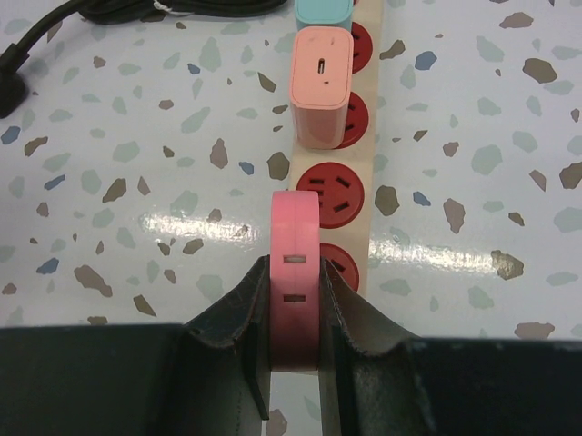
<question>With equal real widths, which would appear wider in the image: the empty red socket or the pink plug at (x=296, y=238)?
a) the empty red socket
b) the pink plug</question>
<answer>b</answer>
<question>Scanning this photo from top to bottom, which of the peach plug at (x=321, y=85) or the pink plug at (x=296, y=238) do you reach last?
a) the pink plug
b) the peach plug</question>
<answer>a</answer>
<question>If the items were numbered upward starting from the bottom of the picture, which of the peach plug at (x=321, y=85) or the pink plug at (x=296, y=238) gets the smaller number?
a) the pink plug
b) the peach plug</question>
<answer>a</answer>
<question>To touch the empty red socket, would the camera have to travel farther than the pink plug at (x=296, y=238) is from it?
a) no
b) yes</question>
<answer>b</answer>
